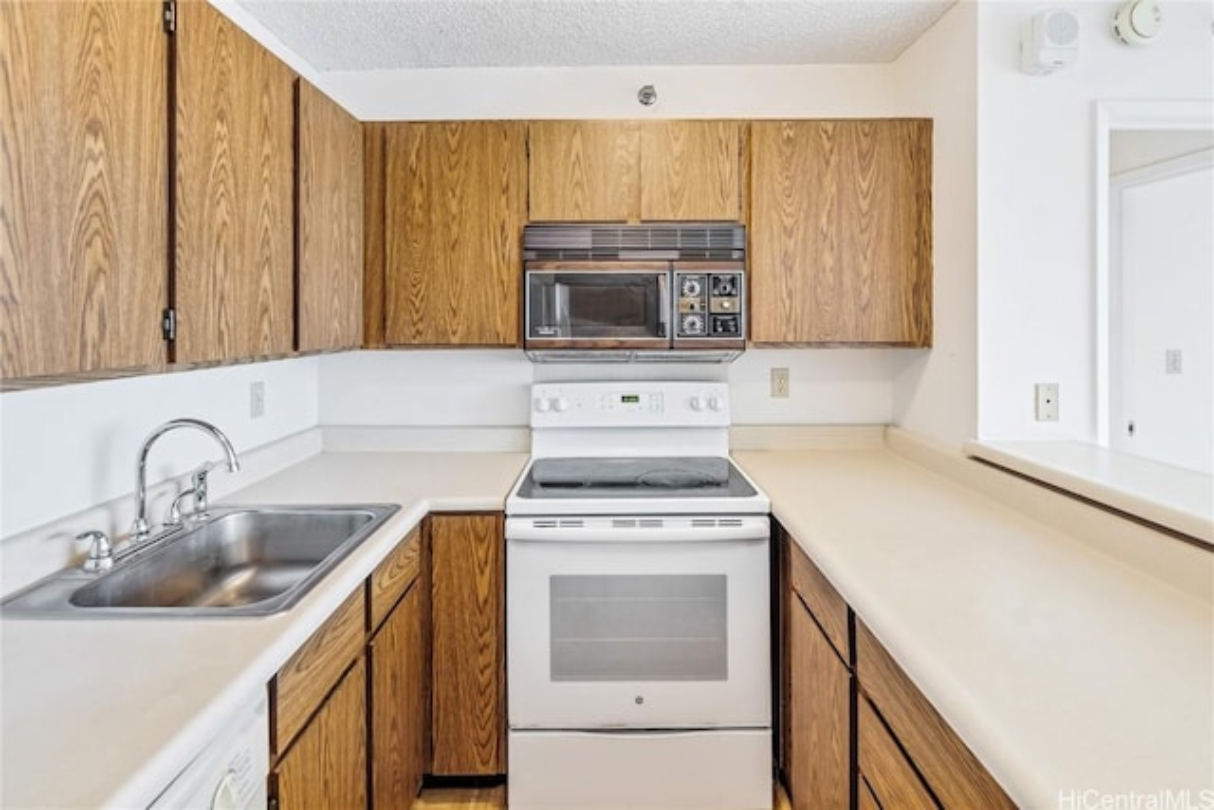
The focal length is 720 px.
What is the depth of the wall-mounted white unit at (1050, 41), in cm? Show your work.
Opposite edges: (1050, 8), (1050, 74)
Physical size ≈ 17.4 cm
Size in the image = 74 − 8 = 66 px
Depth = focal length × physical size ÷ size in the image = 720 × 17.4 ÷ 66 = 189.8 cm
